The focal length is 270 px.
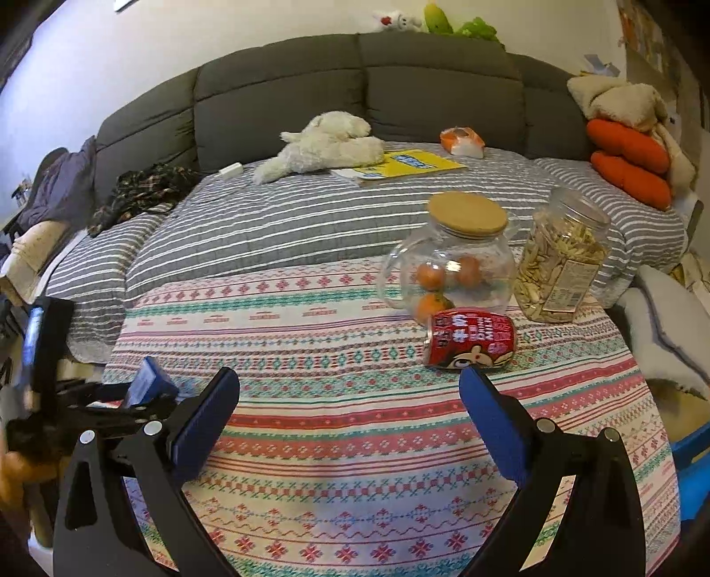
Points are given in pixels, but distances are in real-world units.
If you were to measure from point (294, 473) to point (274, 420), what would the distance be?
0.187ft

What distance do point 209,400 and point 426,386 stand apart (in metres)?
0.208

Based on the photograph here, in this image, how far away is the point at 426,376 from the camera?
253 mm

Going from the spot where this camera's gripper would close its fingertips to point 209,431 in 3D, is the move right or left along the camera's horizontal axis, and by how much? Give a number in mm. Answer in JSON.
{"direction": "left", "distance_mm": 51}

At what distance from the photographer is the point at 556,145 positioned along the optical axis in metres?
0.670

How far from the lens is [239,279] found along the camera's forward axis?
37.5 centimetres

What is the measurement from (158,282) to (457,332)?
477mm

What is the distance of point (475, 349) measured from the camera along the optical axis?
22.1 centimetres

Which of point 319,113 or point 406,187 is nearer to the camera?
point 406,187

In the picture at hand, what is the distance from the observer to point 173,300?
0.362 meters

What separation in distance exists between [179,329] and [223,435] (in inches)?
6.98

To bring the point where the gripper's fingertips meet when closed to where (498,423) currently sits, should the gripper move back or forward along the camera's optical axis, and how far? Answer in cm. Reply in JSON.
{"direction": "back", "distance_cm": 5.2}

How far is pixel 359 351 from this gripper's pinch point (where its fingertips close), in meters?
0.154

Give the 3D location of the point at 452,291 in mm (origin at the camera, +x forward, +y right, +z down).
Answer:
(275, 109, -2)

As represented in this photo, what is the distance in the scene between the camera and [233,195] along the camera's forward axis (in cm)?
53.2

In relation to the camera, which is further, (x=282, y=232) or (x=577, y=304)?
(x=282, y=232)

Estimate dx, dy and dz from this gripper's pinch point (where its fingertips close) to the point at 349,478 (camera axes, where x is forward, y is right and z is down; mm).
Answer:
(59, -1, 115)

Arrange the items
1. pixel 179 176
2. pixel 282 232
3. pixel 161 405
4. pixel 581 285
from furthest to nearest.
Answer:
pixel 179 176 → pixel 282 232 → pixel 581 285 → pixel 161 405

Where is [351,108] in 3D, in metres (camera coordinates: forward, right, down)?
(0.688, 0.007, -0.557)

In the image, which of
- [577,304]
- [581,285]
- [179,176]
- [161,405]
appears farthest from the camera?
[179,176]

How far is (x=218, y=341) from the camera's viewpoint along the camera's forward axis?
0.309 meters

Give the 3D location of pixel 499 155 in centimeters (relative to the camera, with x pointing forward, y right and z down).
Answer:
(64.8, 44.7, -41.2)

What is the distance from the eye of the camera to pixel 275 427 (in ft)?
0.749

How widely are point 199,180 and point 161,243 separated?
410mm

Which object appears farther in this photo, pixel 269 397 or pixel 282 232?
pixel 282 232

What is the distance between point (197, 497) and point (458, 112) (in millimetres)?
1030

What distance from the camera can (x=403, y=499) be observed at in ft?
0.554
